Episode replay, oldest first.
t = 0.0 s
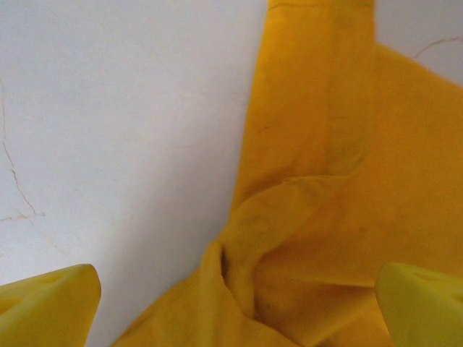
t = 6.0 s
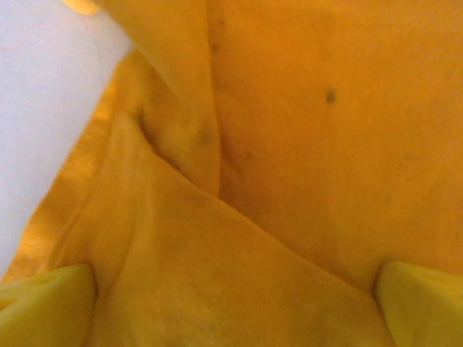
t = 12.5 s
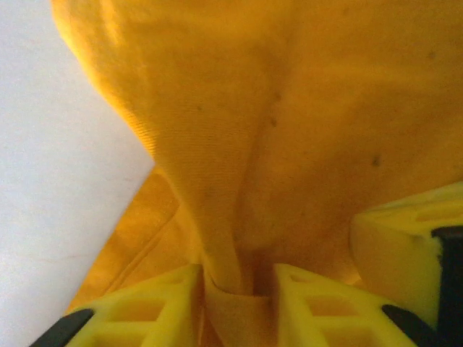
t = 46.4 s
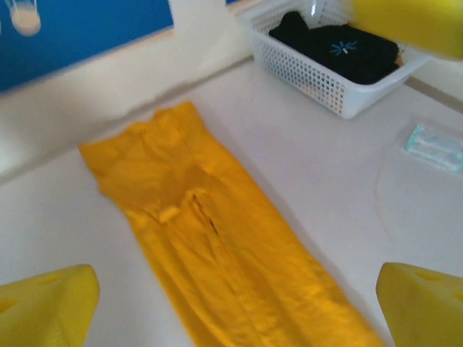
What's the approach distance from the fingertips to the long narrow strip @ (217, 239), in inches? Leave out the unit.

10.2

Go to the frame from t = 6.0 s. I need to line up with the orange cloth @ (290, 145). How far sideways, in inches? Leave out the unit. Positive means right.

0.7

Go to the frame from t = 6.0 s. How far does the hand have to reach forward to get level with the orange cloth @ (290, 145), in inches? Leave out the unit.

0.6

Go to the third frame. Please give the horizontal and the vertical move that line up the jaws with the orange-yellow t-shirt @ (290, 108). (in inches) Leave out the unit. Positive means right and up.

0.7, 2.0

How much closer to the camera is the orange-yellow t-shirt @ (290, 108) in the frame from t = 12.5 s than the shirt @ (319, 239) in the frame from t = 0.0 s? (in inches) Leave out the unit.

2.2

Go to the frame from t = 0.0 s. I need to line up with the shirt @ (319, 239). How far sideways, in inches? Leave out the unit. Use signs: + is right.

1.7

